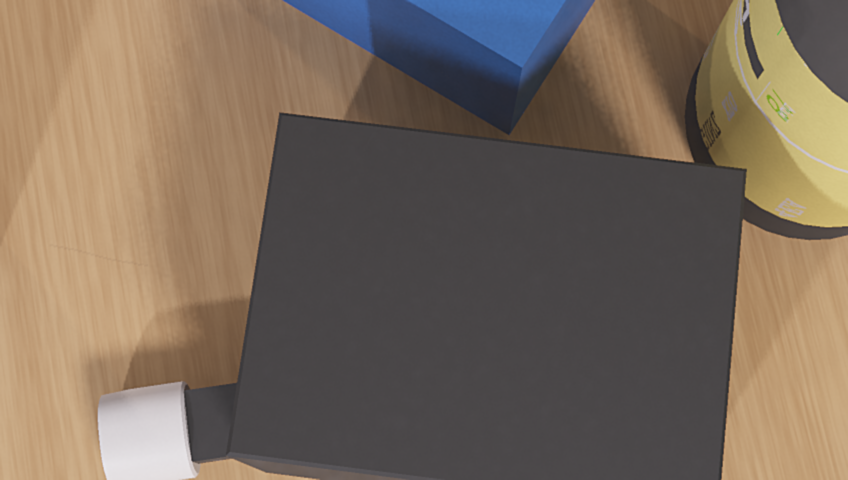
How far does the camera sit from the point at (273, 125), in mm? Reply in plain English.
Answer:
The point at (273, 125) appears at a camera distance of 343 millimetres.
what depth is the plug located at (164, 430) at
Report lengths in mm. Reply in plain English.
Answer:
The distance from the camera to the plug located at (164, 430) comes out to 309 millimetres.
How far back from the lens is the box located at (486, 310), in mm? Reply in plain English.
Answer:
The estimated depth of the box located at (486, 310) from the camera is 266 millimetres.
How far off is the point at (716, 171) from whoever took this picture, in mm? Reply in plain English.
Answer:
From the viewpoint of this photo, the point at (716, 171) is 271 millimetres away.
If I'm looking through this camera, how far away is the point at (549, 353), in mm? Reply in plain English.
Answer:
From where the picture was taken, the point at (549, 353) is about 264 millimetres away.
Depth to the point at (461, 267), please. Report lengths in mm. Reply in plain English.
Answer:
The distance from the camera to the point at (461, 267) is 268 millimetres.
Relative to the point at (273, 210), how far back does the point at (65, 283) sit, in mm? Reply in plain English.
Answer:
The point at (65, 283) sits deeper in the scene than the point at (273, 210), by 65 millimetres.
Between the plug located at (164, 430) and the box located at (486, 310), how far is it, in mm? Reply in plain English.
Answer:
The distance separating the box located at (486, 310) and the plug located at (164, 430) is roughly 87 millimetres.
